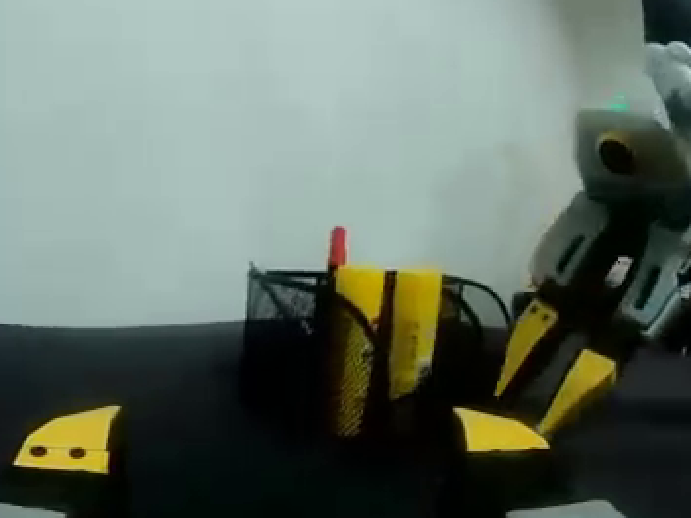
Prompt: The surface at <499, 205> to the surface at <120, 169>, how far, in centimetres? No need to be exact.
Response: ~101cm

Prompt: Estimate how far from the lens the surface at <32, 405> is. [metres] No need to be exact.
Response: ~0.20m

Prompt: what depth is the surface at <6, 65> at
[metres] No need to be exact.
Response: ~0.31m

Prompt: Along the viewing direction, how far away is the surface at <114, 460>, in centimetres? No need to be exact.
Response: ~8cm

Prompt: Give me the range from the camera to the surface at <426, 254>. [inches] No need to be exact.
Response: ~35in

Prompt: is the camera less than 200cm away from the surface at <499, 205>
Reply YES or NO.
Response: YES

